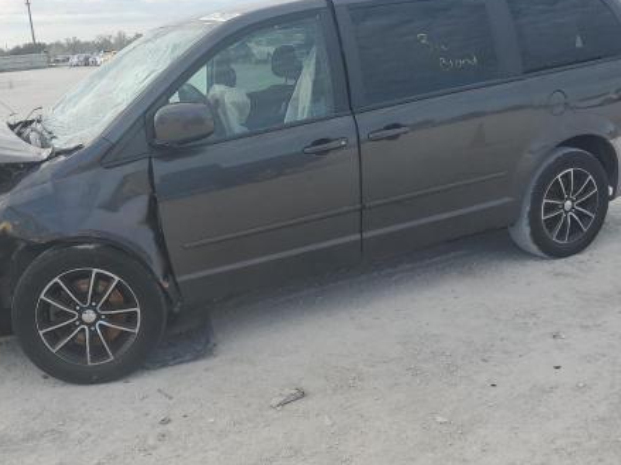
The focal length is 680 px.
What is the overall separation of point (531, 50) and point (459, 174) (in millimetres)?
993

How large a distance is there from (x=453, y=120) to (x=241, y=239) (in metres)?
1.52

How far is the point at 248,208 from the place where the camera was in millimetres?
3683

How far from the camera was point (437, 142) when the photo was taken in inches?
164

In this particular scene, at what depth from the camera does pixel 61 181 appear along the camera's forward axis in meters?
3.33

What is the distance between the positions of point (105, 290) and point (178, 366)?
585 millimetres

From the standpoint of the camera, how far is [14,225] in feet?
10.7

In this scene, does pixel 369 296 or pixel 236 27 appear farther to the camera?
pixel 369 296

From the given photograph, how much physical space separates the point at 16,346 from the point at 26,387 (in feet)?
1.78

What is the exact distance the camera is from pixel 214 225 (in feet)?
11.9

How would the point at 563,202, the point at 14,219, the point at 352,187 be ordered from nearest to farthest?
the point at 14,219 → the point at 352,187 → the point at 563,202

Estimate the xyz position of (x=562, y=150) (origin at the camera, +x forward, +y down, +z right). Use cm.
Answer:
(468, -54, 167)

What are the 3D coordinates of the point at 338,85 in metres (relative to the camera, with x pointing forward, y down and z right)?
(3.91, -0.84, 0.16)

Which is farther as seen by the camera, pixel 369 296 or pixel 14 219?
pixel 369 296

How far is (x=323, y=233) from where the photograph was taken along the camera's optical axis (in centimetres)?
394

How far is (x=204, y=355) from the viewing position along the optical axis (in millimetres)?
3772

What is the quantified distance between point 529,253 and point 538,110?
102 centimetres

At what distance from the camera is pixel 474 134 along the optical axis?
4.30m

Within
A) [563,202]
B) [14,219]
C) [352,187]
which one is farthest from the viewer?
[563,202]

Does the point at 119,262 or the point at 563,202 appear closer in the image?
the point at 119,262

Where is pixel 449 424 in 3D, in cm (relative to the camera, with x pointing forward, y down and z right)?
(301, 84, 61)

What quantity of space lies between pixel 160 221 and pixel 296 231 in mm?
781

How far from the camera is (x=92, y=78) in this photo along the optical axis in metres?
4.65
